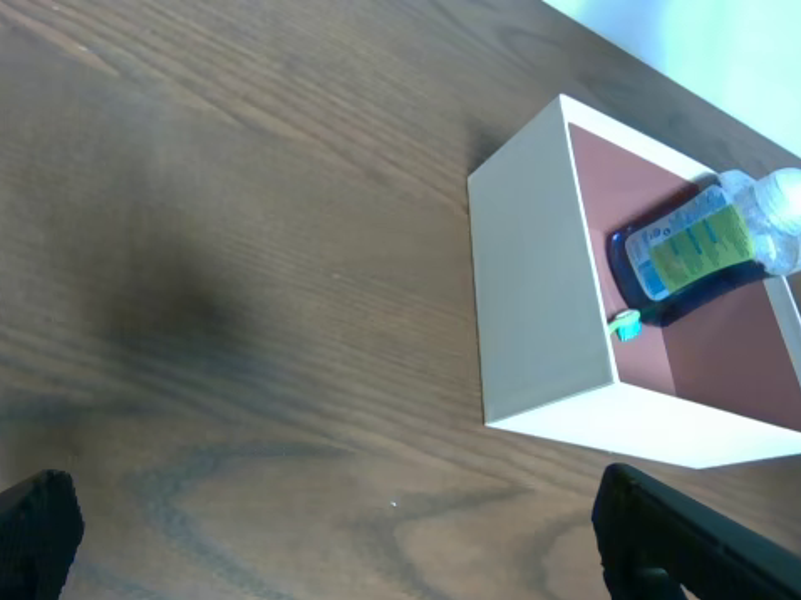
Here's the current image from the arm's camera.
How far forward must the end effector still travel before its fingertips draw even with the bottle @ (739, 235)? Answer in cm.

26.3 centimetres

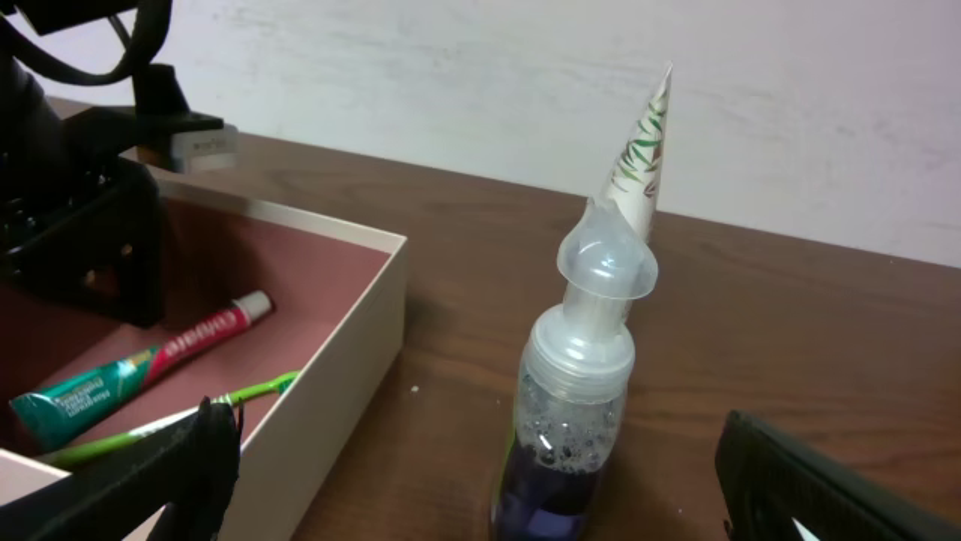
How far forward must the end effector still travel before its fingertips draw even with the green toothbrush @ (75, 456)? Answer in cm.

11.6 centimetres

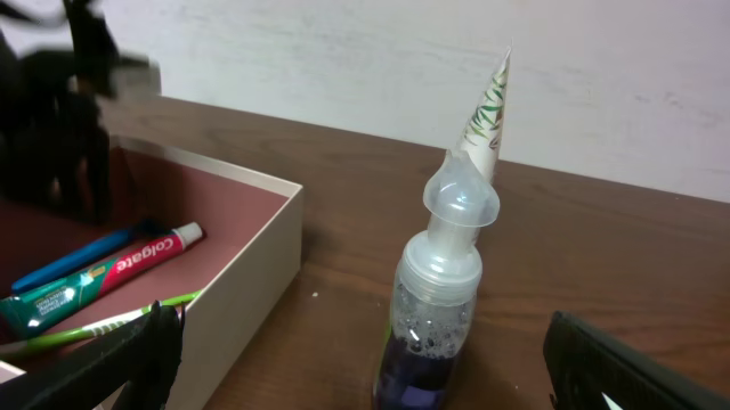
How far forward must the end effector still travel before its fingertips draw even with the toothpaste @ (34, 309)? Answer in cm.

13.4 centimetres

